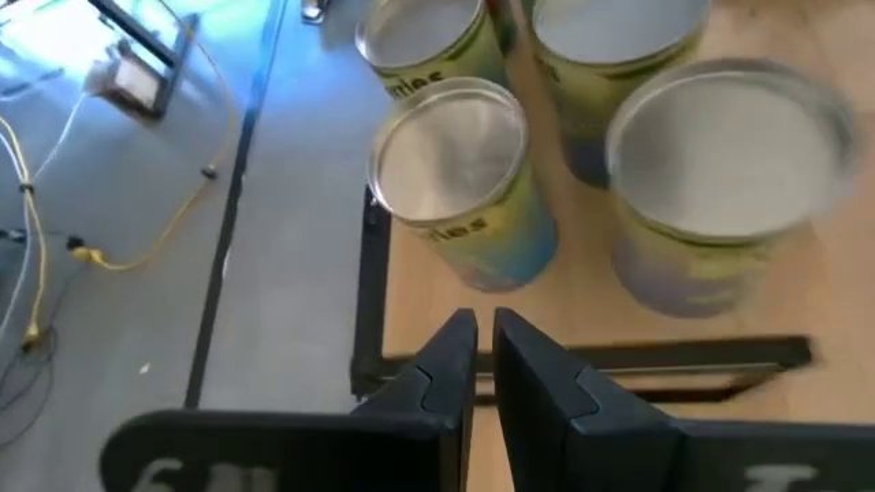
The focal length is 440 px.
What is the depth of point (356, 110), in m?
1.82
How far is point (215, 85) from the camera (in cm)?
228.1
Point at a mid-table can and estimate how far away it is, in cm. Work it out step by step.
Position in the image: (427, 41)
Opposite edges: (360, 53), (495, 36)
Span in the image = √((495 − 360)² + (53 − 36)²) = 136 px
Physical span ≈ 6.8 cm
Distance = focal length × physical span ÷ span in the image = 440 × 6.8 ÷ 136 = 22.0 cm
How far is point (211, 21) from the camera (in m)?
2.57
